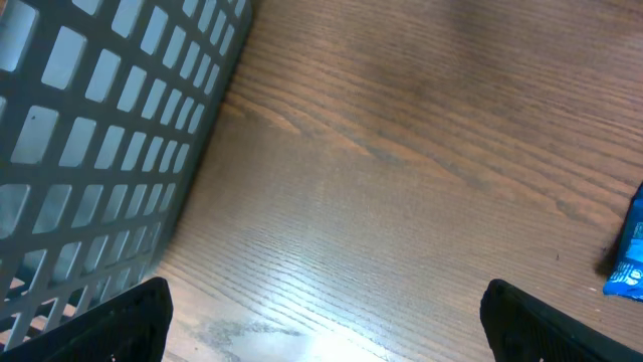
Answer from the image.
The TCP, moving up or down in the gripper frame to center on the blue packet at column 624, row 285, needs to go 5 inches down.
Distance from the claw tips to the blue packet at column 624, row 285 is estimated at 12 inches.
